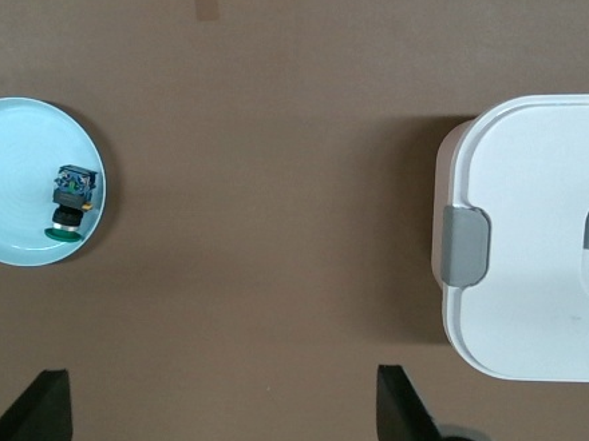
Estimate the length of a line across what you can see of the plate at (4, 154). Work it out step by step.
Physical span ≈ 18.4 cm
Edge pixels: (21, 98), (21, 265)
Span in pixels = 265 - 98 = 167 px
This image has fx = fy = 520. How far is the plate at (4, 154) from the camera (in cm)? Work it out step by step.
Depth = focal length × physical span / span in pixels = 520 × 18.4 / 167 = 57.3 cm
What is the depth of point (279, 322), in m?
0.589
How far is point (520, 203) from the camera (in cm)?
40.2
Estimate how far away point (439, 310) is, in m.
0.579
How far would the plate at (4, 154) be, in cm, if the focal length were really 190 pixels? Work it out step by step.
Depth = focal length × physical span / span in pixels = 190 × 18.4 / 167 = 20.9 cm
